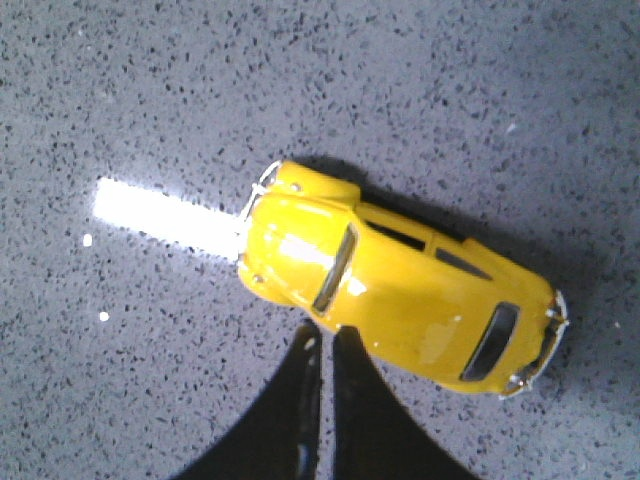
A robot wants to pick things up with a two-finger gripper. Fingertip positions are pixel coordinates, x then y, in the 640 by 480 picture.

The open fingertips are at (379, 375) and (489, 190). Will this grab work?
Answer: Yes

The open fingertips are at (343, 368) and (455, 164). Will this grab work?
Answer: Yes

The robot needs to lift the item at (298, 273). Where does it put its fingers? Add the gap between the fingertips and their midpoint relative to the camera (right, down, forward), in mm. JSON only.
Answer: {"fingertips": [[367, 355], [435, 189]], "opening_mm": 63, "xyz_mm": [26, 16, 169]}

